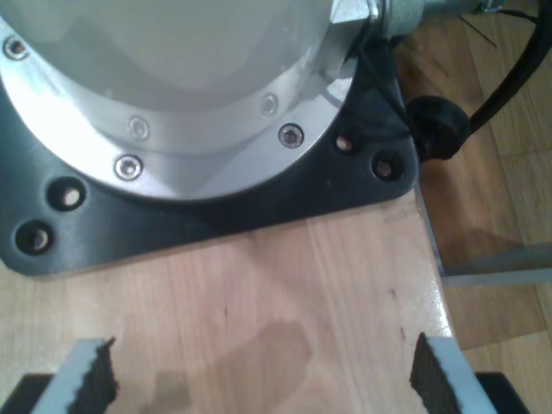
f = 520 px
In terms of distance to the camera, between point (360, 364) and point (502, 252) the larger belongs to point (502, 252).
The distance between the lens and point (398, 31) is 154 mm.
The distance from the camera to point (415, 316) is 189 mm.
distance from point (300, 183) to point (398, 31) is roughly 54 mm
Comparing point (222, 16) with point (130, 215), the object at greater depth is point (130, 215).
The vector from point (222, 16) to point (360, 364) has a length of 142 mm.
